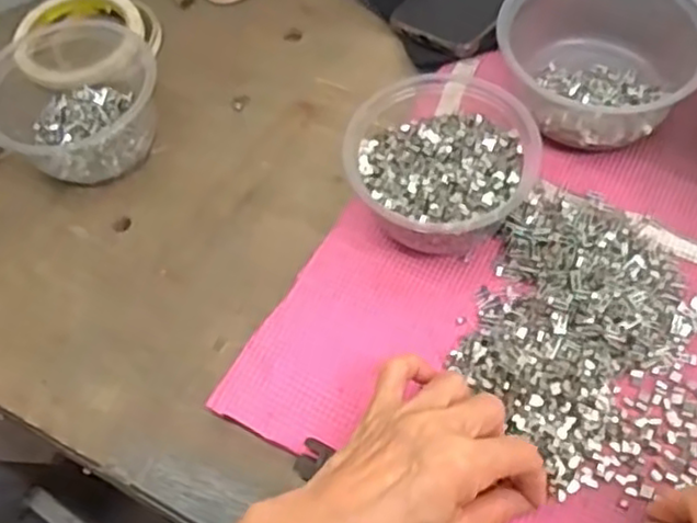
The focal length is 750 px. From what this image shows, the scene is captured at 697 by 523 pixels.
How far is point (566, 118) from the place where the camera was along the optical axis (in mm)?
492

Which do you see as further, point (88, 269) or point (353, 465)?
point (88, 269)

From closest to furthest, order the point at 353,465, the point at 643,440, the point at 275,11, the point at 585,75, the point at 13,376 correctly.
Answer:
the point at 353,465
the point at 643,440
the point at 13,376
the point at 585,75
the point at 275,11

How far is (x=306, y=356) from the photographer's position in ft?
1.47

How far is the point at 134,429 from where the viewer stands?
1.469ft

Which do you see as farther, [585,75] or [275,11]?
[275,11]

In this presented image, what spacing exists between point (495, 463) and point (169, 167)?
327mm

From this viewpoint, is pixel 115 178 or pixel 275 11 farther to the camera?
pixel 275 11

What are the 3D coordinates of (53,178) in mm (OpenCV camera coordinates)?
(-203, -56, 543)

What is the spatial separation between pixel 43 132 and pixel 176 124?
90 millimetres

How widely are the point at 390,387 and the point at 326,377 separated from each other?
69 mm

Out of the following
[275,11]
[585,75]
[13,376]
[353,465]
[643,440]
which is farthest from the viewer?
[275,11]

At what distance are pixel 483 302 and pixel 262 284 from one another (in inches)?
5.68

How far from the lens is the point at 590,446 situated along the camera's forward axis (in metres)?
0.40

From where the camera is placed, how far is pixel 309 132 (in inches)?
21.88

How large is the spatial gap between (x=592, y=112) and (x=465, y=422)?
0.24m

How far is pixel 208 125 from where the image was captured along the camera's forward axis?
56.8 centimetres

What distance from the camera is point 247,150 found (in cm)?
55.3

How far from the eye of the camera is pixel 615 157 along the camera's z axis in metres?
0.50

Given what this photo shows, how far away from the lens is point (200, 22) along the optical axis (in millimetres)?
624

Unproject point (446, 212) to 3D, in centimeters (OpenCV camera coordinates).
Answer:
(5.8, -2.8, 43.2)

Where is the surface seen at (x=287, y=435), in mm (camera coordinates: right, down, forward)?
(-34, 99, 423)

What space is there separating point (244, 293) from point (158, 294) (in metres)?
0.06
